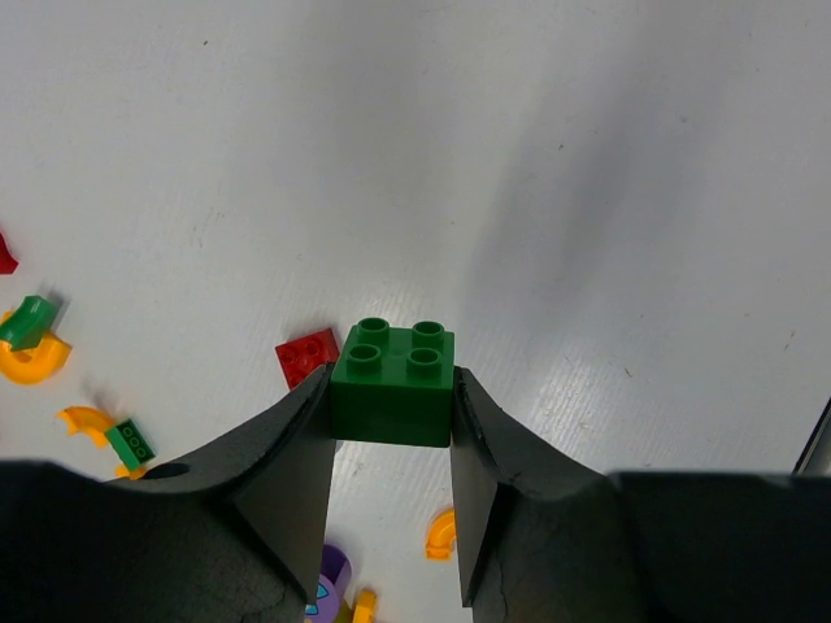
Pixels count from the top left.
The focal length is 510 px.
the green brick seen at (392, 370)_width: 3.1cm
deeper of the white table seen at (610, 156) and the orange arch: the orange arch
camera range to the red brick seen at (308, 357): 30.2cm
